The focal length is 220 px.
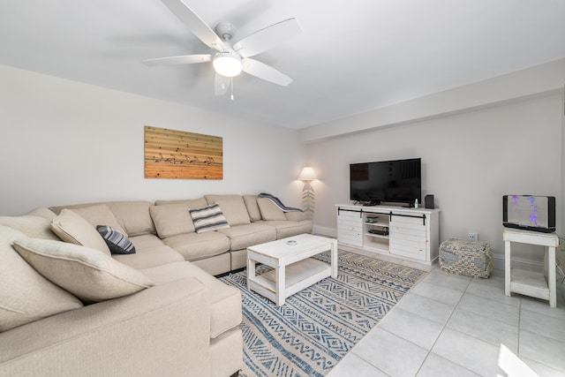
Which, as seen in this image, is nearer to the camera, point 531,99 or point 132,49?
point 132,49

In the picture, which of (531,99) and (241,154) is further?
(241,154)

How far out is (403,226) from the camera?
10.3 ft

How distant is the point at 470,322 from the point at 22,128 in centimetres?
451

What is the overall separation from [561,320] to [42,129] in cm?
508

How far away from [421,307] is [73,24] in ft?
11.8

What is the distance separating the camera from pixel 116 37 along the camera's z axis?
71.4 inches

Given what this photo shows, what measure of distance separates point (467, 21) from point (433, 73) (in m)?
0.82

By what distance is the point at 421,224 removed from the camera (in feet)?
9.71

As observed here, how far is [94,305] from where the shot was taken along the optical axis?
835mm

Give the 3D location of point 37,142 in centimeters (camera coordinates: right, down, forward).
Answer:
(-263, -49, 238)

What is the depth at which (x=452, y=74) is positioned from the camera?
246cm

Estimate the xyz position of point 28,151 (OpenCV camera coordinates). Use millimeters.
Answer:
(-2680, -391, 2336)

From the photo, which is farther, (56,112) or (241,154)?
(241,154)

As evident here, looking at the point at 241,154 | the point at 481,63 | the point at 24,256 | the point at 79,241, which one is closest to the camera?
the point at 24,256

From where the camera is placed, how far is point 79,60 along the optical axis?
84.2 inches

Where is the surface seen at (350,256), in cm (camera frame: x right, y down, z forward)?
(100, 100, 327)

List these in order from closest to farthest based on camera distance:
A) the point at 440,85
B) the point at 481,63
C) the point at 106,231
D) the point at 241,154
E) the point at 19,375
the point at 19,375
the point at 106,231
the point at 481,63
the point at 440,85
the point at 241,154

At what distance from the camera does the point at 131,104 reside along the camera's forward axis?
2916 millimetres

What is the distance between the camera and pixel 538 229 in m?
2.10

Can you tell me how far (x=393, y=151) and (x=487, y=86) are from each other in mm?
1361

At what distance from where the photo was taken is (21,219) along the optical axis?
3.94 feet

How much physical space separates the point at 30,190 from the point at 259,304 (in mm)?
2693
